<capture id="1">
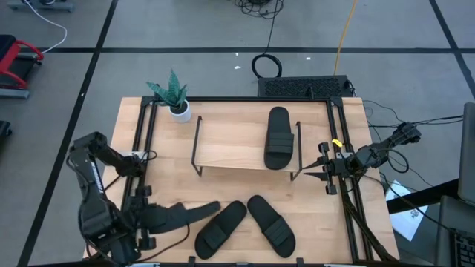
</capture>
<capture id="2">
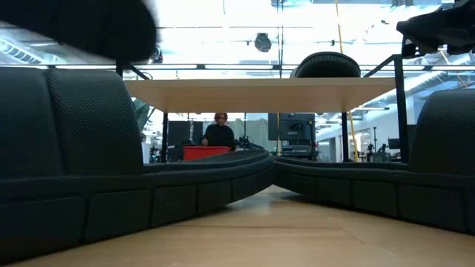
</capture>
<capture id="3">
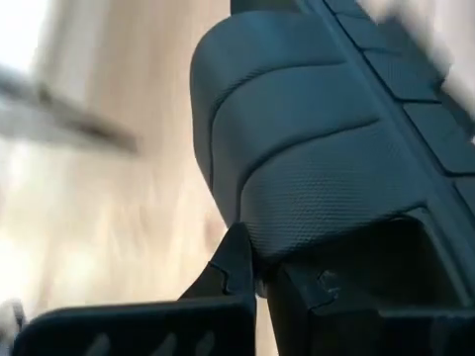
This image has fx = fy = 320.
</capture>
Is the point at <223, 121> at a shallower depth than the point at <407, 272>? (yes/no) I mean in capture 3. no
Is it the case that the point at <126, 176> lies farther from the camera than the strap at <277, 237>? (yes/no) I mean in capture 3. yes
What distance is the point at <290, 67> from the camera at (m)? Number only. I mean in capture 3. 0.101
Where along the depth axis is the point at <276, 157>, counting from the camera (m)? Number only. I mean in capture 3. 0.088
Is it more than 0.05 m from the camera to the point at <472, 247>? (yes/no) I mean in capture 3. yes
